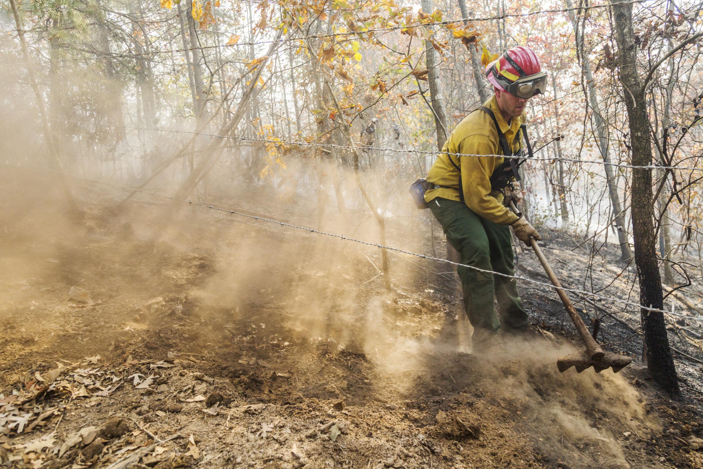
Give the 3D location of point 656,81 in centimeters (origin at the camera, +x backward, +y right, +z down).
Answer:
(-284, 237, -119)

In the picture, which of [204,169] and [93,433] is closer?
[93,433]

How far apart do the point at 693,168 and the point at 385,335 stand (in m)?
2.77

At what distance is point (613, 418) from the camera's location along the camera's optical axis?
8.32ft

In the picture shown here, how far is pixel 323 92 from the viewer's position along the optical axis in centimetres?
707

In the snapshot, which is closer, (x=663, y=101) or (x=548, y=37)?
(x=663, y=101)

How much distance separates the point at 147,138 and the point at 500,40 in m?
15.4

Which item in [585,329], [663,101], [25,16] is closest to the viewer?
[585,329]

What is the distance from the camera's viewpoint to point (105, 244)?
16.6 feet

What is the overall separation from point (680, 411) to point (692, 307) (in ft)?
10.4

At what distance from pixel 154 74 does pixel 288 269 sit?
8765 mm

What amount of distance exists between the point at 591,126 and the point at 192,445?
3.69 m

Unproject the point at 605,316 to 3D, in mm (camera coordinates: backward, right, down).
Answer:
(-4547, 3160, 1015)

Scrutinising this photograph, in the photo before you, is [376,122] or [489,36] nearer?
[376,122]

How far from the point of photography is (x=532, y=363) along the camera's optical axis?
308cm

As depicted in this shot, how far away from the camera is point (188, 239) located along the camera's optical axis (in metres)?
6.05

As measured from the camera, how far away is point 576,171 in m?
3.31

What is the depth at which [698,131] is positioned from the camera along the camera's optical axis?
690 inches

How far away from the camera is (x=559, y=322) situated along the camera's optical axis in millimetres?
4324

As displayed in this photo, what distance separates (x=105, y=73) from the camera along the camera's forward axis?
8.67m

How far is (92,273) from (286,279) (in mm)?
2263

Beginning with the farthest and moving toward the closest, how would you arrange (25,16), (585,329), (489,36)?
(489,36) → (25,16) → (585,329)

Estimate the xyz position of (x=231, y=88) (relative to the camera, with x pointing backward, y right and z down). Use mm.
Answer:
(-5965, -1952, -2387)
